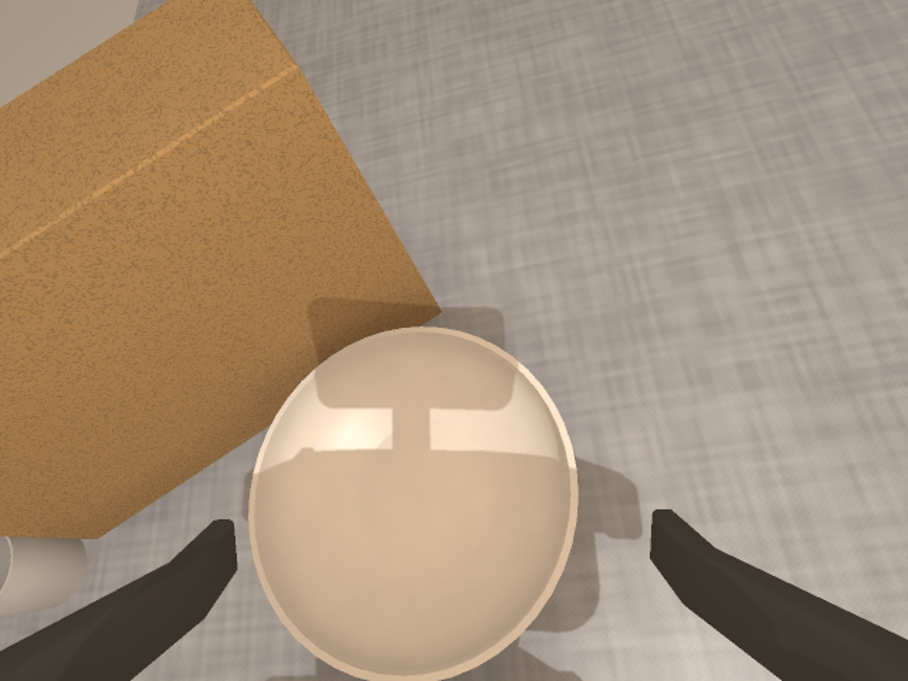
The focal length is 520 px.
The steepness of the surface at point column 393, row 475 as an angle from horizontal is 0°.
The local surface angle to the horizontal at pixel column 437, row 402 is 21°.
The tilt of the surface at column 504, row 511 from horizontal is 21°.
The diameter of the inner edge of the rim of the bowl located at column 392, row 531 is 0.134 metres.
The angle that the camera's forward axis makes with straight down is 26°.
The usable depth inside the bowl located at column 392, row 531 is 0.034 metres.
